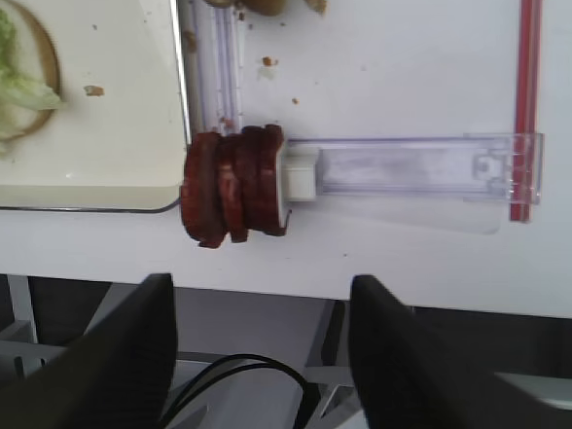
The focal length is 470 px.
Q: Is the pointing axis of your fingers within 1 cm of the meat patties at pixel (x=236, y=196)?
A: No
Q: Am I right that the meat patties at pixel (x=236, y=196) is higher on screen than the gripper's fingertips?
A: Yes.
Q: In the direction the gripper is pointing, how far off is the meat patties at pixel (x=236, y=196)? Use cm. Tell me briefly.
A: 12.1 cm ahead.
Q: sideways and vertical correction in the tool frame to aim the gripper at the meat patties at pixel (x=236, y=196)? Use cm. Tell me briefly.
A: Go 1.3 cm to the left and 2.1 cm down.
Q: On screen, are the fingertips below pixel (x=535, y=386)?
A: No.
